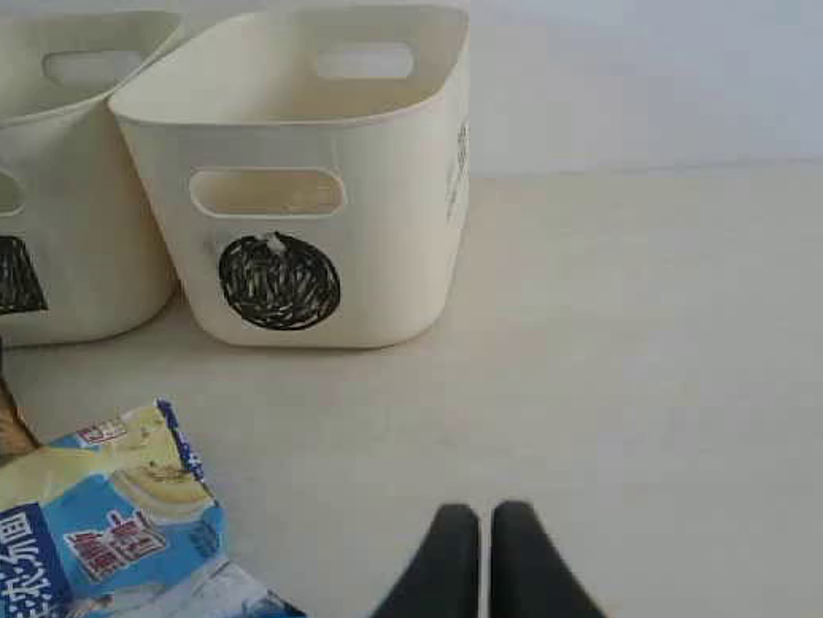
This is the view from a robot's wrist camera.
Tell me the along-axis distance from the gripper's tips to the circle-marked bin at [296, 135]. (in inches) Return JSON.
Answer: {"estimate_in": 11.3}
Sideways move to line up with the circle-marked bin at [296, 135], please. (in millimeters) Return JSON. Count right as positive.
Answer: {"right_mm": -92}
